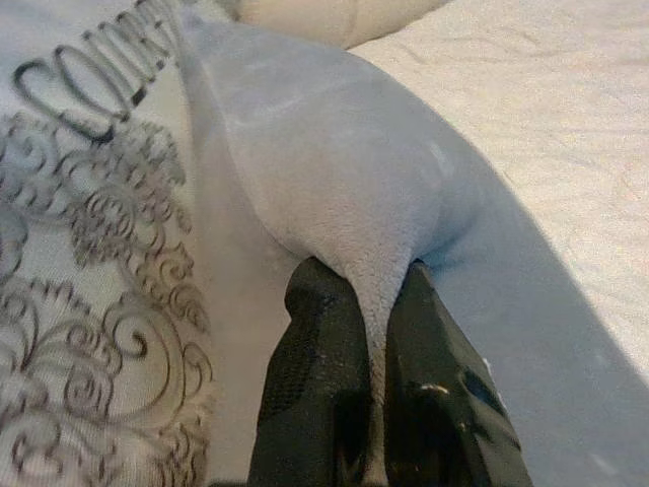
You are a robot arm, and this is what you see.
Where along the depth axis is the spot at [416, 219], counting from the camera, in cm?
roughly 8.7 cm
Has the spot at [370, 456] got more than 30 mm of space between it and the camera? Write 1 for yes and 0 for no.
1
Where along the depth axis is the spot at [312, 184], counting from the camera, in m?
roughly 0.097 m
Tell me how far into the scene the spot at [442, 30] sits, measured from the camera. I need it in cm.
roughly 87.5 cm
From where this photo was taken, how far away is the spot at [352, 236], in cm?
roughly 8.0 cm
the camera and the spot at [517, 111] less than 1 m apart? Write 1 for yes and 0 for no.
1
